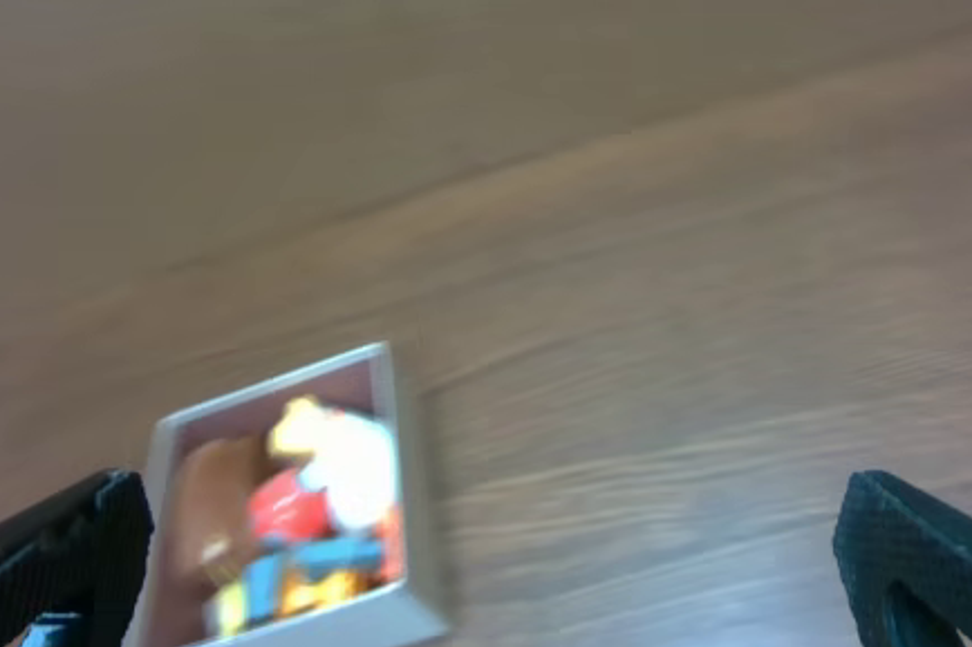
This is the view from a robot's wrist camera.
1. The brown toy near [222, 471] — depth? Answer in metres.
Approximately 0.545m.
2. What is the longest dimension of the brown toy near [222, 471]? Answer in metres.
Approximately 0.104m.
